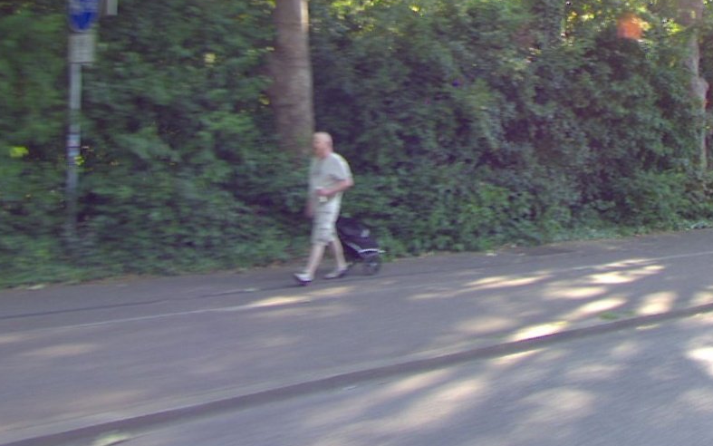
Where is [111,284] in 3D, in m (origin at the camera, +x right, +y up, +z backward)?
(-2.52, -0.60, -9.23)

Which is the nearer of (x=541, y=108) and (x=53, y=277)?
(x=53, y=277)

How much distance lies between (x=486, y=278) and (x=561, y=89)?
666cm

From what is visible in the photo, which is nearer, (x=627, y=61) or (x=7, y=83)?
(x=7, y=83)

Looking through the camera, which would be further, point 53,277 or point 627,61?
point 627,61

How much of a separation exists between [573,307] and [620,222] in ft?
28.0

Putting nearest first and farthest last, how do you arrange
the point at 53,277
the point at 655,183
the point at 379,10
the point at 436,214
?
1. the point at 53,277
2. the point at 436,214
3. the point at 379,10
4. the point at 655,183

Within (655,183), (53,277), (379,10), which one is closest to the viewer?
(53,277)

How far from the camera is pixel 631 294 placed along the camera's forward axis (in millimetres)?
9902

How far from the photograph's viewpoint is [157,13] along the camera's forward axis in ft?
36.3

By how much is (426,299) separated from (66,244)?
3.92m

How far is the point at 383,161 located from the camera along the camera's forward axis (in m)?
13.1

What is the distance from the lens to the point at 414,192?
13149 mm

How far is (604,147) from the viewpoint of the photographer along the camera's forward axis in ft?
54.9

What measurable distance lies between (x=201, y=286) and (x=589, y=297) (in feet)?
13.2

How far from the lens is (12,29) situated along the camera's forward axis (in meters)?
9.17

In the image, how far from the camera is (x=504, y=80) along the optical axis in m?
15.0

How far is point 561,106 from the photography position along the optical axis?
16028 millimetres

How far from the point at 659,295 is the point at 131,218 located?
5.83 m

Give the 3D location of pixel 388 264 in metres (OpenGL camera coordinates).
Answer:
(0.38, -0.48, -11.21)

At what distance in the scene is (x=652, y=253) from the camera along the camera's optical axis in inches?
533

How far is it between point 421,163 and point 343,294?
5.17 meters

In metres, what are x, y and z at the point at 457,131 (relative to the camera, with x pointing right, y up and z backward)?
(1.62, 1.42, -14.58)
